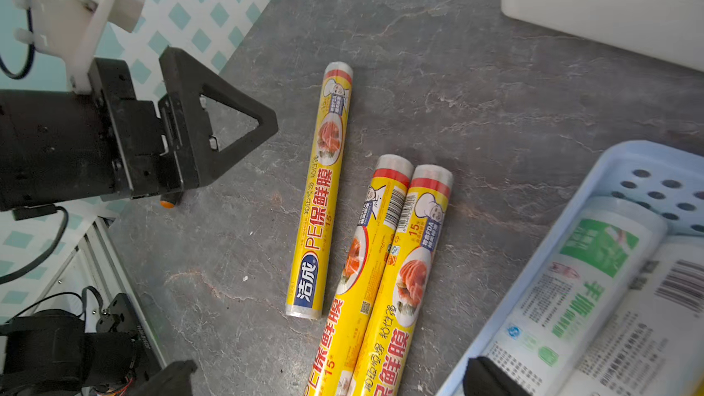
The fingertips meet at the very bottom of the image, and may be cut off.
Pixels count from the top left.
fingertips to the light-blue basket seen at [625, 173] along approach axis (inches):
5
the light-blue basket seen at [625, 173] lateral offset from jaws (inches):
8 to the right
